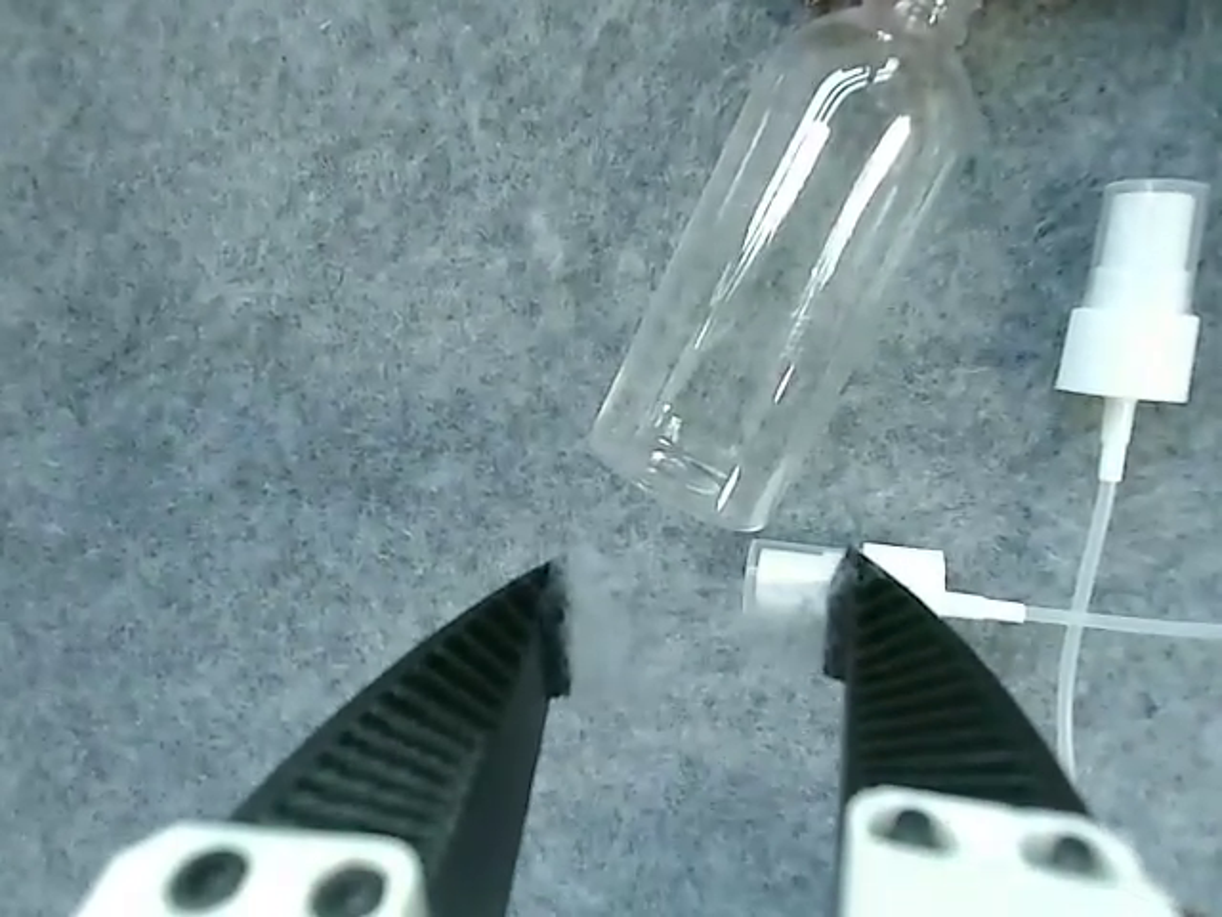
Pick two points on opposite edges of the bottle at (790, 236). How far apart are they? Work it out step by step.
Real size ≈ 4.4 cm
Edges: (702, 193), (885, 283)
Apparent size = √((885 − 702)² + (283 − 193)²) = 204 px
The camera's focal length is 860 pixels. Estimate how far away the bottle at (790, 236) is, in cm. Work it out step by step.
Depth = focal length × real size ÷ apparent size = 860 × 4.4 ÷ 204 = 18.5 cm
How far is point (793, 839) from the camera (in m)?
0.215
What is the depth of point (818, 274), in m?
0.186
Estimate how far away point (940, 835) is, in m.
0.076
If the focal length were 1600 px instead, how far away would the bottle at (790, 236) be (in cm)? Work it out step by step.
Depth = focal length × real size ÷ apparent size = 1600 × 4.4 ÷ 204 = 34.5 cm
